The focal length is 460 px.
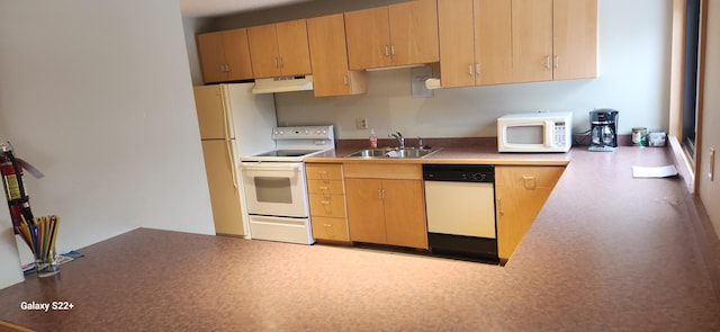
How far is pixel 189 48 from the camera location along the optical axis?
4.47m

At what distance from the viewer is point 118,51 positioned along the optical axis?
1.80 metres

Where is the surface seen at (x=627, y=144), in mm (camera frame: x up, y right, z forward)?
(155, 1941, 3328)

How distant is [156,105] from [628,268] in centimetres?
182

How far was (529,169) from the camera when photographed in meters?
3.12

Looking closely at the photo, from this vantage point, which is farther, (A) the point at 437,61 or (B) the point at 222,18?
(B) the point at 222,18

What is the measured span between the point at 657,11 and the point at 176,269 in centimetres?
337

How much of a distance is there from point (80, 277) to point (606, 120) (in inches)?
124

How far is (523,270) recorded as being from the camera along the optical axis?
125cm

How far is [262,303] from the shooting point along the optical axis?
1.14m

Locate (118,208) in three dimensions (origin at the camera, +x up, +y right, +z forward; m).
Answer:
(-0.17, -0.95, 1.80)

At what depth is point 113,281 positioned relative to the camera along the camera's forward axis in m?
1.38

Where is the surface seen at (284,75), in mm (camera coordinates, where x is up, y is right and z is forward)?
(826, -697, 4207)

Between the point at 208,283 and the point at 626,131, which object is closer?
the point at 208,283

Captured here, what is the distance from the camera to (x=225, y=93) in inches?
162

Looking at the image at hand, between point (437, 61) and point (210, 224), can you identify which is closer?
point (210, 224)

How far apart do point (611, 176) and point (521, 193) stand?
0.81 metres

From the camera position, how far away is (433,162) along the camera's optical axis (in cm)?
343

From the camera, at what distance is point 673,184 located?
2.12m

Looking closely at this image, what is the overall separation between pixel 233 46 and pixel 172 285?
3.46 m

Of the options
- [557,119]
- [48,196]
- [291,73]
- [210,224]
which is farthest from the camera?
[291,73]

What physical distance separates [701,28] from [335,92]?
279 cm

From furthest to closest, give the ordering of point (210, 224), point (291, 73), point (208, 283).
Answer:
point (291, 73) > point (210, 224) > point (208, 283)
